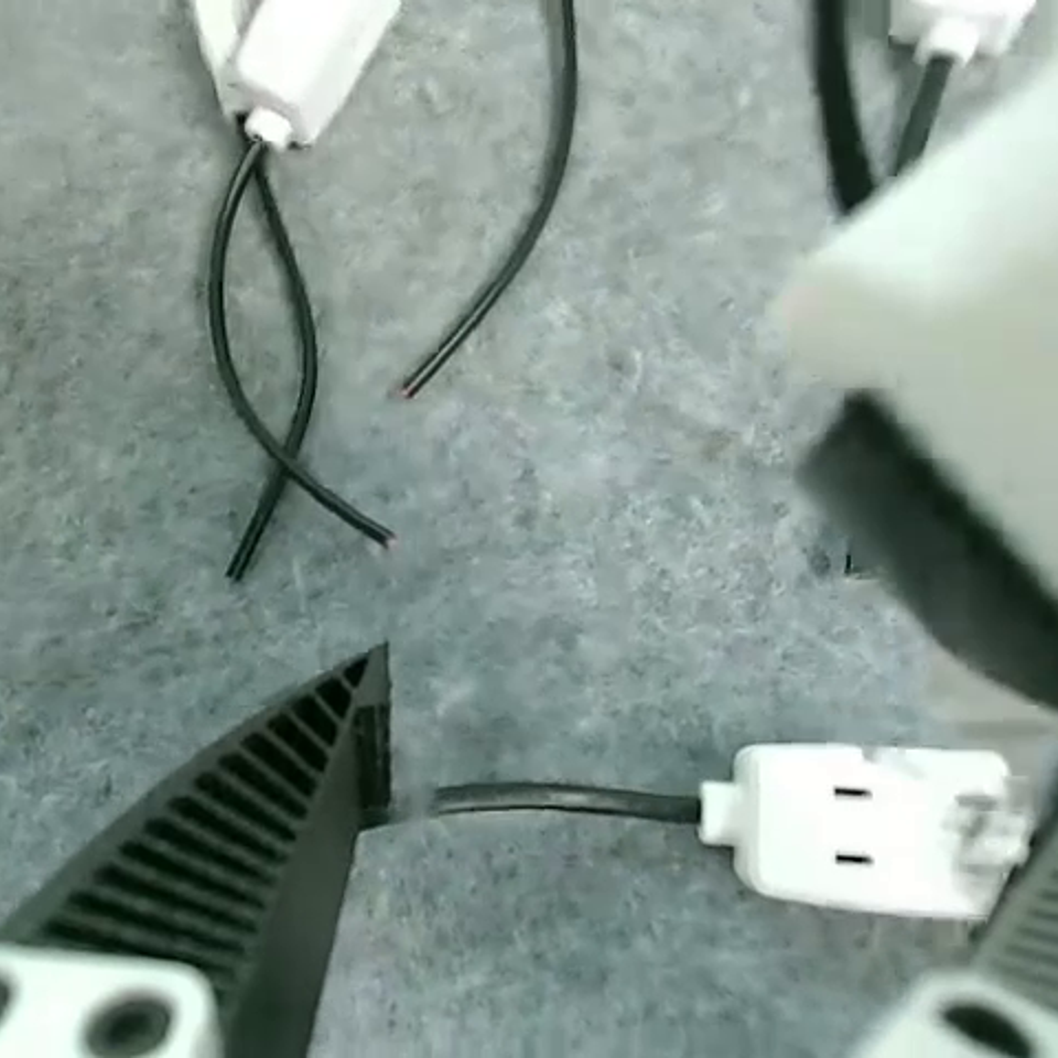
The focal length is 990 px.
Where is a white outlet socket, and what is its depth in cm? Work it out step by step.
Position in the image: (858, 825)
Edge pixels: (861, 910), (868, 750)
Size in the image = √((868 - 861)² + (910 - 750)²) = 160 px
Real size ≈ 2.8 cm
Distance from the camera = focal length × real size / size in the image = 990 × 2.8 / 160 = 17.3 cm
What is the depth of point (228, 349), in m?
0.243
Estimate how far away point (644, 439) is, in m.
0.223
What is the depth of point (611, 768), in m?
0.206
